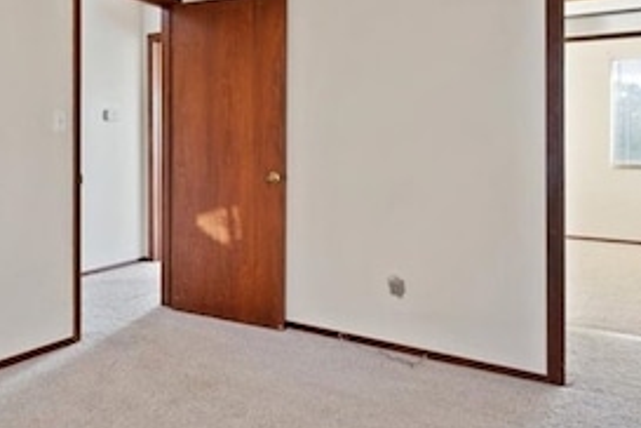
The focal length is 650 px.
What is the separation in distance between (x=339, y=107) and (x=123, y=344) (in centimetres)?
179

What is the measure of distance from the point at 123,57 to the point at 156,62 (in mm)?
332

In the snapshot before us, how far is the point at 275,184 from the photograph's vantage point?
12.8ft

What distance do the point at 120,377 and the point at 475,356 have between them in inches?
68.4

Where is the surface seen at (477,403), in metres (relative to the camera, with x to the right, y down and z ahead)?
(0.63, 0.79, 3.00)

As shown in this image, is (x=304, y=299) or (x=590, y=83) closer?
(x=304, y=299)

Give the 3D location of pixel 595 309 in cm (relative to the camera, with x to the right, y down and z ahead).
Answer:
(177, 61, 482)

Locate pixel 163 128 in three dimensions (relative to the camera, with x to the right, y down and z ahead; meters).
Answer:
(-1.08, -0.59, 4.25)

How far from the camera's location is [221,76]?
4003mm

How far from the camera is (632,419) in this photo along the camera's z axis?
2934 millimetres

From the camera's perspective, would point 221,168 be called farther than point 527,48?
Yes

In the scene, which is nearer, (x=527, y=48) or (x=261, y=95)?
(x=527, y=48)

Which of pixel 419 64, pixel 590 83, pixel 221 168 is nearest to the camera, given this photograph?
pixel 419 64

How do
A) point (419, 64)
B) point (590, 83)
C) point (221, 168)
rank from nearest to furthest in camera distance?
point (419, 64)
point (221, 168)
point (590, 83)

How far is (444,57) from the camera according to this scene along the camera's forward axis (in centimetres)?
339

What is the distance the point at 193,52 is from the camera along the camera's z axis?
4070 millimetres

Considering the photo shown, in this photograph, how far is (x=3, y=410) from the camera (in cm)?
257

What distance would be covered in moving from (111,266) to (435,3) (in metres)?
3.56

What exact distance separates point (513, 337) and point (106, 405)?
6.31 ft

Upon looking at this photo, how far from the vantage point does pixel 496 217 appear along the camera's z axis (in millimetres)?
3353

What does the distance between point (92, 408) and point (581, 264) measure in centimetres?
500

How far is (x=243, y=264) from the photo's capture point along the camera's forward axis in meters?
4.05

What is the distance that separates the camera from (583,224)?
25.8 feet
